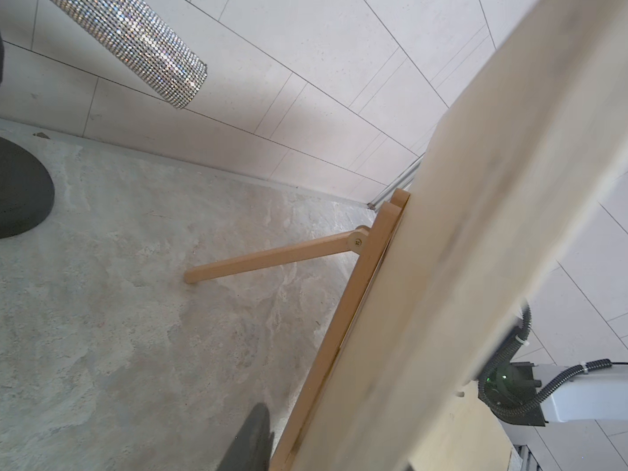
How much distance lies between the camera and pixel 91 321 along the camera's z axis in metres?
0.269

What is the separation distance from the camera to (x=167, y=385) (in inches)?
11.01

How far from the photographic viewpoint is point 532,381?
0.431 m

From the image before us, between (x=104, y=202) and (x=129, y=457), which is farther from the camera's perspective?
(x=104, y=202)

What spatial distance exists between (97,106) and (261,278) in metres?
0.293

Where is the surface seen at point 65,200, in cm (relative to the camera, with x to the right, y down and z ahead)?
(-26.3, -3.5, 31.7)

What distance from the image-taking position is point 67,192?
32.3 centimetres

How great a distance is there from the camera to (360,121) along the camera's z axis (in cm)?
60.8

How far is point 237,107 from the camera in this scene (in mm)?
462

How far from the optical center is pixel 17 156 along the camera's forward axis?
0.958ft

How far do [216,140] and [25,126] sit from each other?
22.7cm

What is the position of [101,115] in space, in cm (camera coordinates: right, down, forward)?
(-27.4, -14.5, 38.8)

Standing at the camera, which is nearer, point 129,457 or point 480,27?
point 129,457

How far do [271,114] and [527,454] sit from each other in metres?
0.889

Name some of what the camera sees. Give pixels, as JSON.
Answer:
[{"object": "board", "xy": [501, 194]}]

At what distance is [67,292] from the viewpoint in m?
0.270

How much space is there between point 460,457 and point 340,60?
0.656 m

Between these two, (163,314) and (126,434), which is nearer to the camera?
(126,434)
